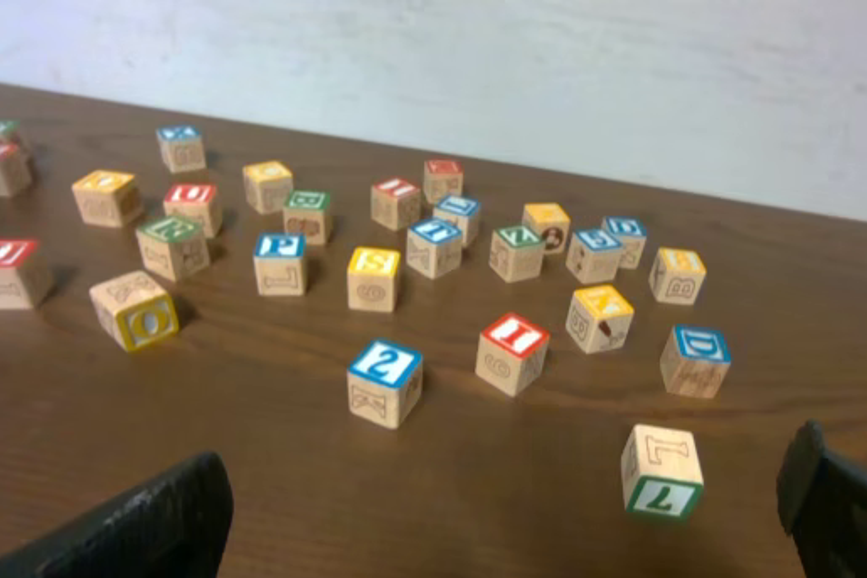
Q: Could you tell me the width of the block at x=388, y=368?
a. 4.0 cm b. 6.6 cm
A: a.
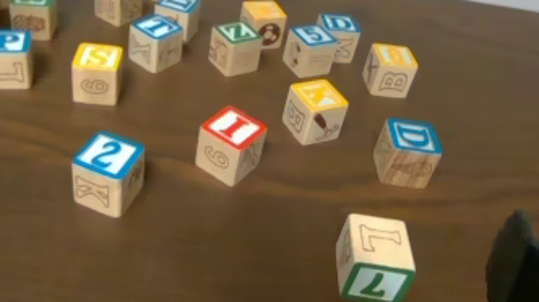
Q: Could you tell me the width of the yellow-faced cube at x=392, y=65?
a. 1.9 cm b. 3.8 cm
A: b.
